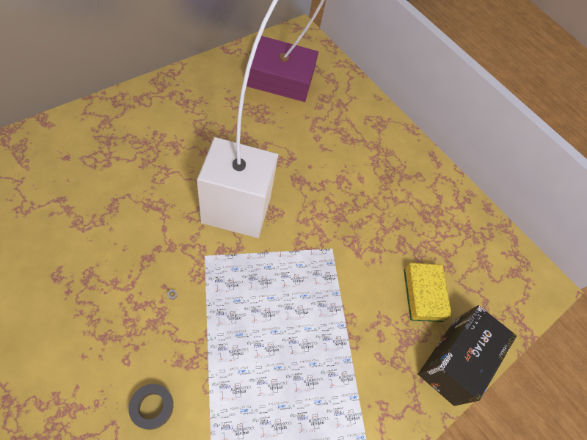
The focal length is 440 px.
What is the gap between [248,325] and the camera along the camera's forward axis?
2.141 feet

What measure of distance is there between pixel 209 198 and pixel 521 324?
542mm

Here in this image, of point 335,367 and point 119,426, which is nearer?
point 119,426

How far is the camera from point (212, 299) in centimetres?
66.4

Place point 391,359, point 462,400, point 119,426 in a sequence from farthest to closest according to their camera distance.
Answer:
1. point 391,359
2. point 462,400
3. point 119,426

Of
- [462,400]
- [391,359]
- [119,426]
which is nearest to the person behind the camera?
[119,426]

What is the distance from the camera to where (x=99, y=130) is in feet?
2.556

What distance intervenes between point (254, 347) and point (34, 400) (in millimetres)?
292

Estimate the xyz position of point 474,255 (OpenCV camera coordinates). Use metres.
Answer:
(0.317, 0.062, 0.766)

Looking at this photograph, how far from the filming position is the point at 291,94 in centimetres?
86.8

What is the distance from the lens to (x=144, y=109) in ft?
2.675

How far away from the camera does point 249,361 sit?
0.629 m

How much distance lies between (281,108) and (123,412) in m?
0.591

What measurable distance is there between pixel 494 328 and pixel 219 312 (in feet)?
1.318

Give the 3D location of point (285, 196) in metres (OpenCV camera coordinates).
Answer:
(-0.015, -0.041, 0.768)

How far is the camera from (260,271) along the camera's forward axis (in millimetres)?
696

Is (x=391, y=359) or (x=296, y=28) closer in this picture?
(x=391, y=359)

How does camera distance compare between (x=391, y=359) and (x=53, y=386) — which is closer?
(x=53, y=386)

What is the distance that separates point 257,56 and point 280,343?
1.774 ft

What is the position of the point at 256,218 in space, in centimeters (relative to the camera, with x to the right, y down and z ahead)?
(-5.6, -0.3, 66.3)

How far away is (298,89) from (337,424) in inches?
23.43

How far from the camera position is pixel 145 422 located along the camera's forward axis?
0.558 metres

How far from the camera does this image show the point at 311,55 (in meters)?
0.870
